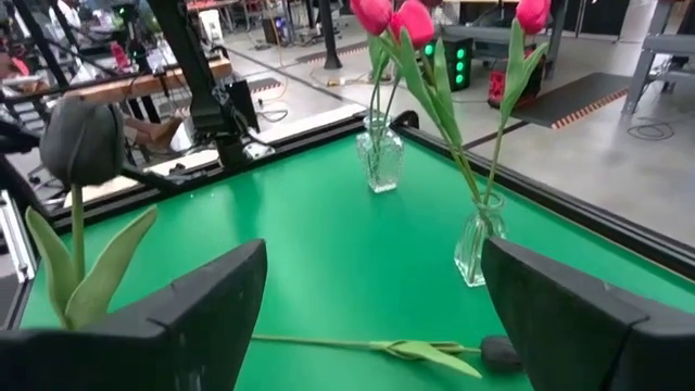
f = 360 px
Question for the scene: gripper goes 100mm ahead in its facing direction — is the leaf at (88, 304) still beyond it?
No
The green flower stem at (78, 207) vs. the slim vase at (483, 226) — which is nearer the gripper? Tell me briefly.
That would be the green flower stem.
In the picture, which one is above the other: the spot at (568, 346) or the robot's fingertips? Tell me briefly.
In the picture, the robot's fingertips are above the spot at (568, 346).
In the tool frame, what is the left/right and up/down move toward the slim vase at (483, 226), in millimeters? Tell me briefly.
You'd move 150mm right and 125mm down.
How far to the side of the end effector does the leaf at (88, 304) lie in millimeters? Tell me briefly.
148mm left, roughly.
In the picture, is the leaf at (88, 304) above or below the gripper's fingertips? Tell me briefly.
In the picture, the leaf at (88, 304) is below the gripper's fingertips.
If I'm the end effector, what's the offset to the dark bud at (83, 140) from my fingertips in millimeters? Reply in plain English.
To get to the dark bud at (83, 140): 139mm left, 20mm up and 73mm forward.
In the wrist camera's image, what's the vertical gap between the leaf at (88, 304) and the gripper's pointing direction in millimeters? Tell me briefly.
Looks like 65mm down.
